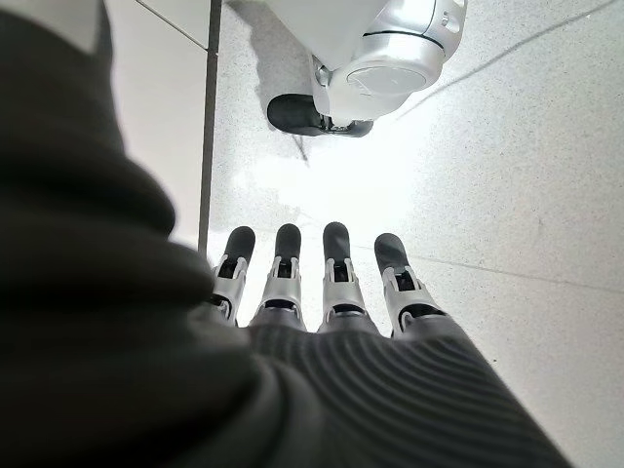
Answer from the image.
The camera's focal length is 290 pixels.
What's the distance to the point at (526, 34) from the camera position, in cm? Around 40.5cm.
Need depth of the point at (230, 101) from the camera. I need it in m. The camera is 0.483m from the point at (230, 101).
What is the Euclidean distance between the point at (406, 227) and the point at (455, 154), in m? It's about 0.137m.
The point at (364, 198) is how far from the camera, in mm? Roughly 502mm from the viewpoint.
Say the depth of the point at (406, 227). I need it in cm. Roughly 50.6cm.
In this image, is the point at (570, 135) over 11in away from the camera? yes
